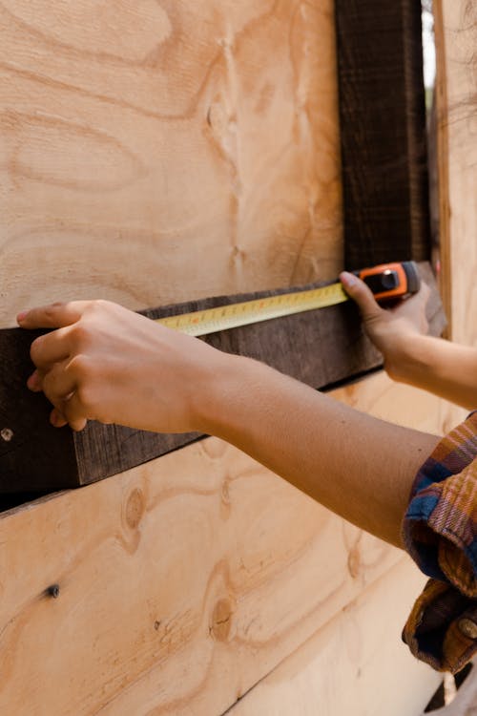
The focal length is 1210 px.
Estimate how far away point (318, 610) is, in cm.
170.5
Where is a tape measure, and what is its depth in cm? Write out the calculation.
Location: (295, 302)
Endpoints: (155, 321), (417, 275)
Span in pixels = √((417 − 155)² + (321 − 275)²) = 266 px
Real span ≈ 34.0 cm
Depth = focal length × real span / span in pixels = 1210 × 34.0 / 266 = 154.7 cm
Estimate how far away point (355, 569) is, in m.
1.822
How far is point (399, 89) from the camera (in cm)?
185.9
